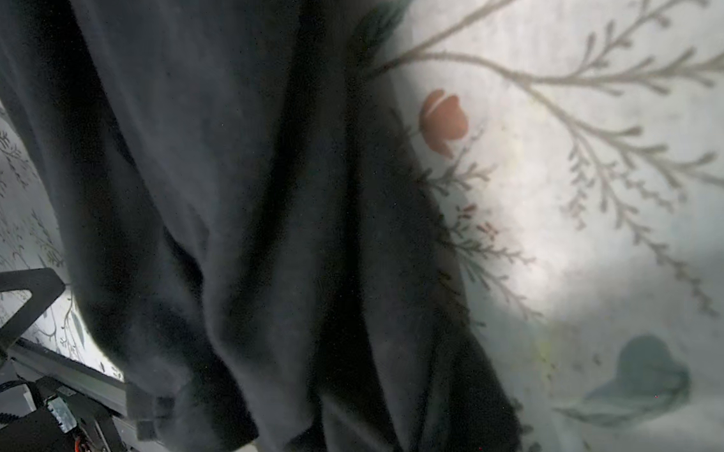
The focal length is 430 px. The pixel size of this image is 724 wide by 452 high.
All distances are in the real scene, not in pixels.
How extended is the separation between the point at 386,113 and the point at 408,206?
0.019 m

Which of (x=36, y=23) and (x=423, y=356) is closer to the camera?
(x=423, y=356)

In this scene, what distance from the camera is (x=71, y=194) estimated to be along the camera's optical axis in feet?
0.469

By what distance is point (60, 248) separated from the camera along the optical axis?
30.0cm

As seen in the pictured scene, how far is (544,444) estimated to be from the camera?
90mm

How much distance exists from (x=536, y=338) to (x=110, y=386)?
35.2 centimetres

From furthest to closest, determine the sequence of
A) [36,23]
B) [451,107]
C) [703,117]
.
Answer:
[36,23], [451,107], [703,117]

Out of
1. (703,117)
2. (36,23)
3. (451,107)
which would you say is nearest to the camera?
(703,117)

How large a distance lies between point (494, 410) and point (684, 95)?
7.2 cm

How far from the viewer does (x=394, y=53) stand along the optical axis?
86 millimetres

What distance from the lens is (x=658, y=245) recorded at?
0.062m

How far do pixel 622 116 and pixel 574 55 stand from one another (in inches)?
0.46

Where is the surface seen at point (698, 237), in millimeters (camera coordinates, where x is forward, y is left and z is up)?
(58, -51, -2)

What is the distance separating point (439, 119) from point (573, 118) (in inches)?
1.03

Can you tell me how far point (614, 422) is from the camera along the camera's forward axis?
77 mm

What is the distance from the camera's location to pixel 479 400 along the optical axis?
0.096 meters

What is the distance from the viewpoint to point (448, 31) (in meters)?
0.076

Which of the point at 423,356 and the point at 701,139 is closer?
the point at 701,139

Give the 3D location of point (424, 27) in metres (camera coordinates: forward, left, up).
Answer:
(0.079, -0.012, 0.035)

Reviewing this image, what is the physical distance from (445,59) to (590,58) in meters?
0.026

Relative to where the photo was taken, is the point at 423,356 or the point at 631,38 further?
the point at 423,356

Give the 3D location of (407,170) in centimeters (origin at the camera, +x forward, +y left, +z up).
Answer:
(9.2, -1.0, 1.1)

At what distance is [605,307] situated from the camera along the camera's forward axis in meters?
0.071
